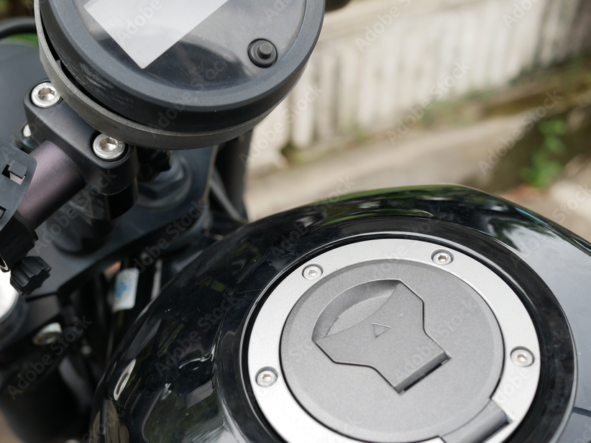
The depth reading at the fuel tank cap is 407 millimetres.
